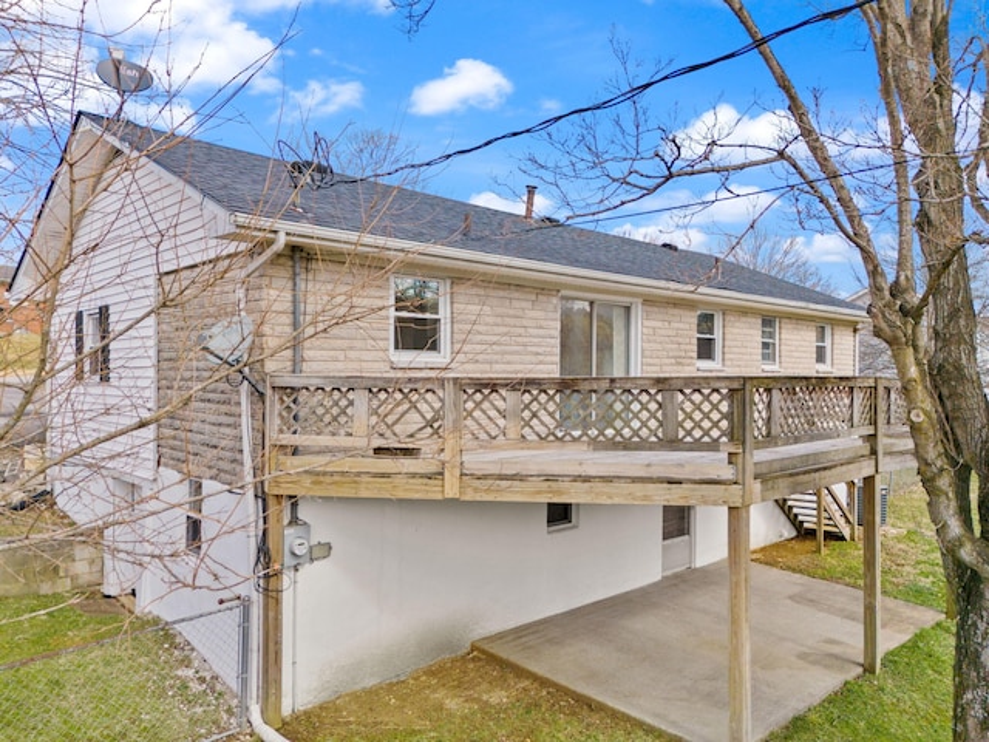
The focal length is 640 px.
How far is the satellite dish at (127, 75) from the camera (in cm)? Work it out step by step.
Edge pixels: (96, 65), (151, 86)
Actual size ≈ 28.5 cm
Apparent size = √((151 - 96)² + (86 - 65)²) = 59 px
Distance = focal length · actual size / apparent size = 640 · 28.5 / 59 = 309.2 cm
